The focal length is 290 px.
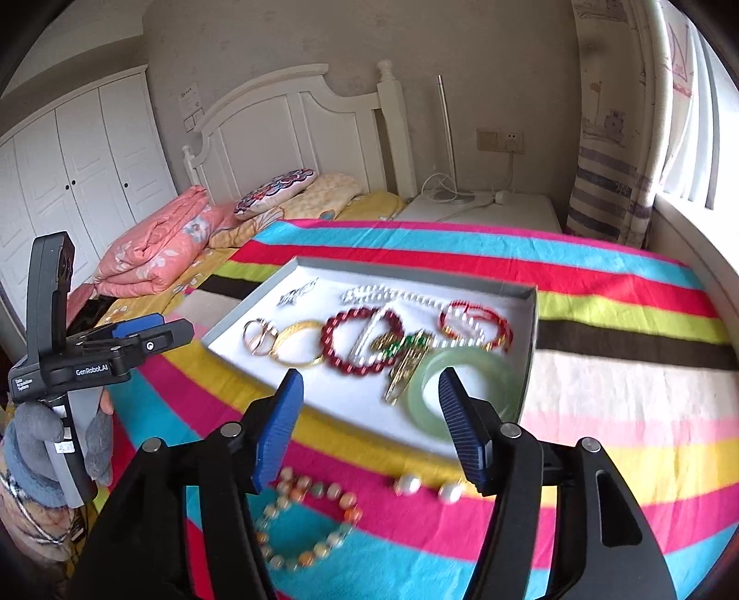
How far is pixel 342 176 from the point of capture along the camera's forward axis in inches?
43.61

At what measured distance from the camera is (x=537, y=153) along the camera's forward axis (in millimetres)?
792

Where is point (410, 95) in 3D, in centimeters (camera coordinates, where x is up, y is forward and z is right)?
(78.9, 85.6, 14.6)

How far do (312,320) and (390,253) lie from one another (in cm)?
16.2

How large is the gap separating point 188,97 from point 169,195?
33.91 inches

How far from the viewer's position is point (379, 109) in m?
0.916

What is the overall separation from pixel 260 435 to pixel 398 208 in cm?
100.0

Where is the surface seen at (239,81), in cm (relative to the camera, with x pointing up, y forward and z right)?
(119.6, 104.6, -70.8)

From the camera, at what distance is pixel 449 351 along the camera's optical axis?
20.7 cm

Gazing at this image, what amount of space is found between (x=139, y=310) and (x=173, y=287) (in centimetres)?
17.7

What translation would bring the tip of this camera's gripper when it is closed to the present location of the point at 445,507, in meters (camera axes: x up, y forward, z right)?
(-0.086, 0.006, 0.043)

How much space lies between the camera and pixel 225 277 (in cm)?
44.5

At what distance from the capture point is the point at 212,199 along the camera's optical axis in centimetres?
161.6

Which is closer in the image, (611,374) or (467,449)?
(467,449)

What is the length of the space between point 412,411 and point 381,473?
1.87 inches

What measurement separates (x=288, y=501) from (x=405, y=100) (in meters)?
1.177

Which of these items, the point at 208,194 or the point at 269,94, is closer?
the point at 269,94

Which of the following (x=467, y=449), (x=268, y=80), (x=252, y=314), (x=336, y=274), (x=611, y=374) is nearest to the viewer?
(x=467, y=449)

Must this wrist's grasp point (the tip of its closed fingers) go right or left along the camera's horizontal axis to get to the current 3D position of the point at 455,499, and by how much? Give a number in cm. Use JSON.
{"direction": "right", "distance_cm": 4.8}

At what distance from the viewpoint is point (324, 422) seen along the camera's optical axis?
0.645 ft

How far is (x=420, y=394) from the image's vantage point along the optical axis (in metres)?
0.184

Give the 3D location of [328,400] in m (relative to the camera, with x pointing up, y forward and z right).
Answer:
(-0.076, 0.216, -0.034)

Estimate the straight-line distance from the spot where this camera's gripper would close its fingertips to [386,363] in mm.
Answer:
99

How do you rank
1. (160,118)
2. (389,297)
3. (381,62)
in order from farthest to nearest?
(160,118) > (381,62) > (389,297)

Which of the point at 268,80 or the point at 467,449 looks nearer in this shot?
the point at 467,449

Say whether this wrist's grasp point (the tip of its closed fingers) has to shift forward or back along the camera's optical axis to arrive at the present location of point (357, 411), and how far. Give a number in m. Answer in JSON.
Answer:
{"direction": "forward", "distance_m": 0.074}

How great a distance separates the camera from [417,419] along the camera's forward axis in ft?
0.580
